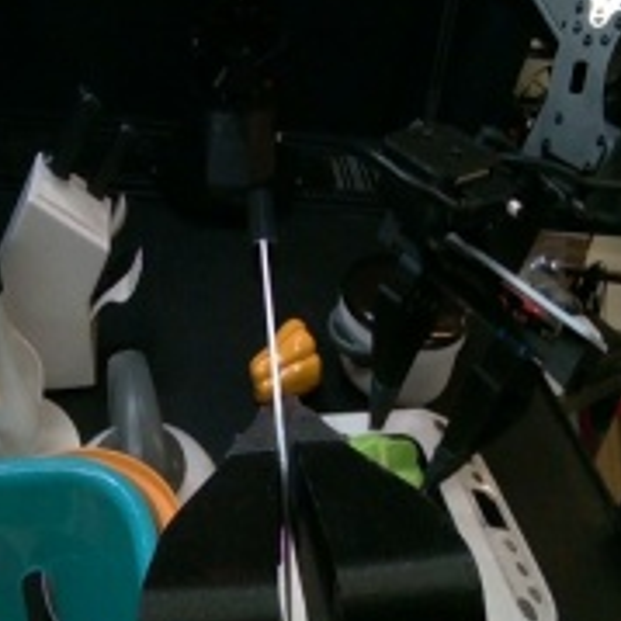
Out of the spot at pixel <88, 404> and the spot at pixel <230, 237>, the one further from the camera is the spot at pixel <230, 237>.
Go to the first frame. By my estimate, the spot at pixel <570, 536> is 44.3cm from the camera.
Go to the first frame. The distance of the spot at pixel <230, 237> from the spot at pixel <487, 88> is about 57.6cm.
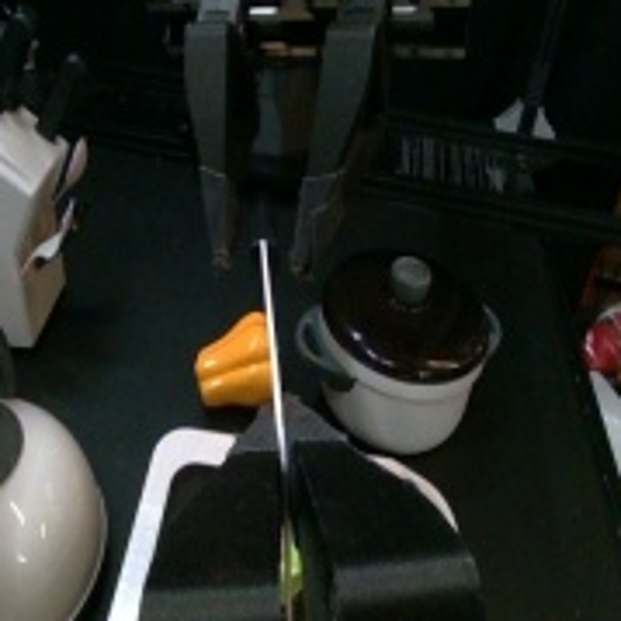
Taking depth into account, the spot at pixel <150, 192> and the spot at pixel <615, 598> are 53.2cm apart.
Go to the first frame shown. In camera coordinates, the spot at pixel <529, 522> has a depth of 44.7cm.
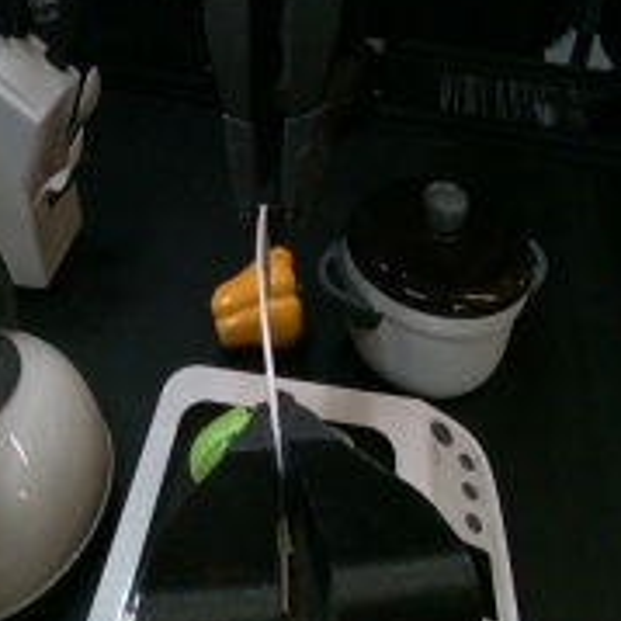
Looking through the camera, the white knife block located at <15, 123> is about 36.2cm away.
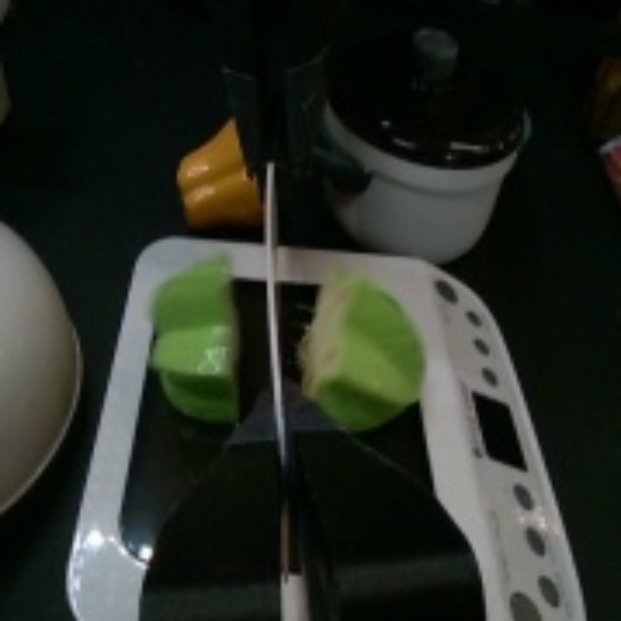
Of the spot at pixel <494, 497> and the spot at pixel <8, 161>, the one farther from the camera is the spot at pixel <8, 161>.
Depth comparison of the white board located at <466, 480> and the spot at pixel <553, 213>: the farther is the spot at pixel <553, 213>.
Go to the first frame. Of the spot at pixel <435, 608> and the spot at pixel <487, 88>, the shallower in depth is the spot at pixel <435, 608>.
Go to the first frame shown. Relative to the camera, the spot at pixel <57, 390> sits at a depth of 46.4cm.
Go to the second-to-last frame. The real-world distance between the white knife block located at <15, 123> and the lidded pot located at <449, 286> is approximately 30.1cm.
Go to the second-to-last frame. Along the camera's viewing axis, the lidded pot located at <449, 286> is 34.3cm out.
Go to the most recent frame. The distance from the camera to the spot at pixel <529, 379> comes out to 31.4cm.
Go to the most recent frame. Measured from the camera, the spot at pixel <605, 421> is 30.3cm away.
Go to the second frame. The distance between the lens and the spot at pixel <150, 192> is 63.3cm.
